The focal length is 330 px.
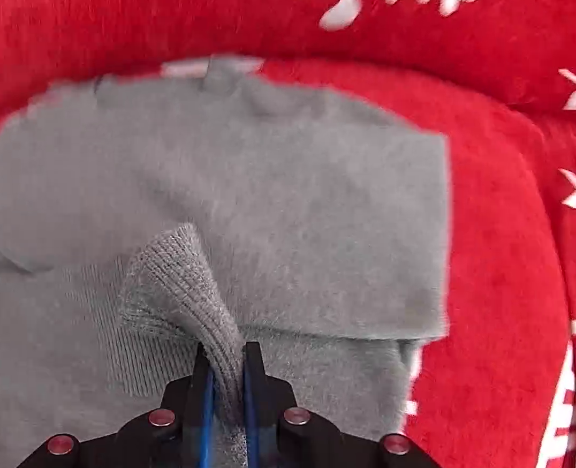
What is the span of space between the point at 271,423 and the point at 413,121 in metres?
0.233

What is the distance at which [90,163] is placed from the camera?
0.190m

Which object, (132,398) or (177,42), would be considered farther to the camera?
(177,42)

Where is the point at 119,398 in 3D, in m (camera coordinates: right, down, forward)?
(-0.072, 0.072, 0.117)

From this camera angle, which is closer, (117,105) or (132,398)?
(132,398)

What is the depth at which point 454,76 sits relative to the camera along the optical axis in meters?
0.256

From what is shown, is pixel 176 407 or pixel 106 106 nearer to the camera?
pixel 176 407

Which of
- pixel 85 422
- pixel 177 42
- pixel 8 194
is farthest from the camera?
pixel 177 42

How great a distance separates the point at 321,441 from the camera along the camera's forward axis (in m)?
0.067

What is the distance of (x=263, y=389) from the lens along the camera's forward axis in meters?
0.088

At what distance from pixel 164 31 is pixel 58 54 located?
0.107 metres

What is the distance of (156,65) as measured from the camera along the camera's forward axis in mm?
265

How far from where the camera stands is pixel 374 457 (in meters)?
0.066

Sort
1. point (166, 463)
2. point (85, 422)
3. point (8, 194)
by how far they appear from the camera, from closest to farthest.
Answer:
1. point (166, 463)
2. point (85, 422)
3. point (8, 194)

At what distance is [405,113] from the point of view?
0.770 feet

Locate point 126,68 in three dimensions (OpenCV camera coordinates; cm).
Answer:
(-14.7, -16.6, 26.4)

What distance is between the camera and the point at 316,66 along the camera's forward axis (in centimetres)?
25.7

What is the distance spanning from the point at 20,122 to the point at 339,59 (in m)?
0.298

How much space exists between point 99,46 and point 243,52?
0.129 metres

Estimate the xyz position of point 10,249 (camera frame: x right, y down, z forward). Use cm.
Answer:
(-16.8, 0.5, 15.0)

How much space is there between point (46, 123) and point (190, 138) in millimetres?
146

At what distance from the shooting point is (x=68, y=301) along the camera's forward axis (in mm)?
136

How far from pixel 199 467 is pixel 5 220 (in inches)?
8.15
